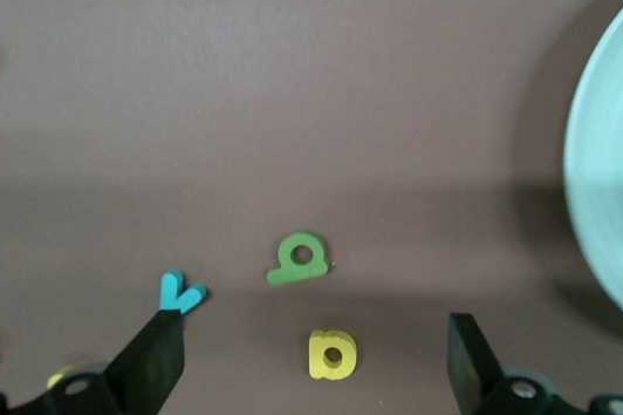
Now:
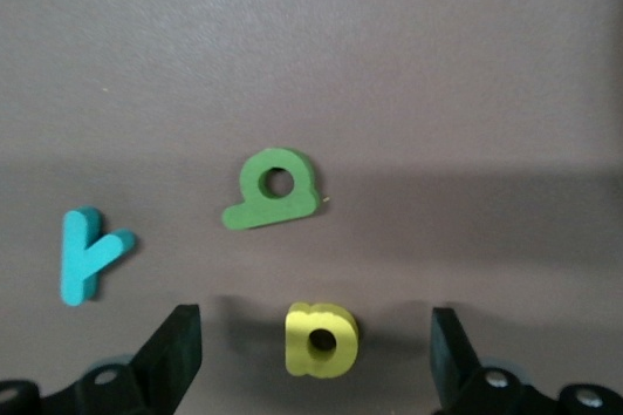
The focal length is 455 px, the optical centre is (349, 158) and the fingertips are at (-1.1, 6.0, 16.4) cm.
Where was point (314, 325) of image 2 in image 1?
[327, 345]
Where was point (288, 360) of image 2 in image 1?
[311, 368]
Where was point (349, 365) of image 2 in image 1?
[351, 370]
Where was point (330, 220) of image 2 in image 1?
[337, 277]
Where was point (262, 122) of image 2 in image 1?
[291, 214]
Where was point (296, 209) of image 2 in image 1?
[315, 271]
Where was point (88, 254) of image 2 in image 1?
[178, 301]
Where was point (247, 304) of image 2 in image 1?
[283, 332]
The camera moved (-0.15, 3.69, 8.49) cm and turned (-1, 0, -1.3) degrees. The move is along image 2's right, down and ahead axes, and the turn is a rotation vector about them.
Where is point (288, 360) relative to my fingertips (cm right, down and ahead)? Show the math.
In image 1: (311, 368)
Lens distortion: small
Corrected for the turn = (311, 368) rotated by (1, 0, 1.3) degrees = (307, 358)
Disparity in x = 307 - 288 = 19 px
Pixels from centre = 307 - 349 = -42 px
Depth = (focal length * move right - pixels from centre * move ahead) / disparity = (455 * (-0.15) - (-42) * 8.49) / 19 = (-68.25 - (-356.58)) / 19 = 288.33 / 19 = 15.2 cm
Right of the camera = (x - centre x) * depth / focal length = (288 - 349) * 15.2 / 455 = -2.0 cm
Down from the camera = (y - centre y) * depth / focal length = (360 - 158) * 15.2 / 455 = 6.7 cm
From the fingertips = (right, down, depth) - fingertips = (-2.0, 6.7, 15.2) - (-1.1, 6.0, 16.4) = (-0.9, 0.7, -1.2) cm
Is that point where the fingertips would close? yes
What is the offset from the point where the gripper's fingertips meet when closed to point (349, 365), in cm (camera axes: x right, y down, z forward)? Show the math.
In image 1: (351, 370)
Lens distortion: small
Corrected for the turn = (351, 370) rotated by (1, 0, 1.3) degrees = (346, 360)
Disparity in y = 360 - 365 = -5 px, too small to triangulate
Depth by eye: about 15.4 cm
Right of the camera = (x - centre x) * depth / focal length = (349 - 349) * 15.4 / 455 = 0.0 cm
Down from the camera = (y - centre y) * depth / focal length = (365 - 158) * 15.4 / 455 = 7.0 cm
From the fingertips = (right, down, depth) - fingertips = (0.0, 7.0, 15.4) - (-1.1, 6.0, 16.4) = (1.1, 1.0, -1.0) cm
Is that point where the fingertips would close? yes
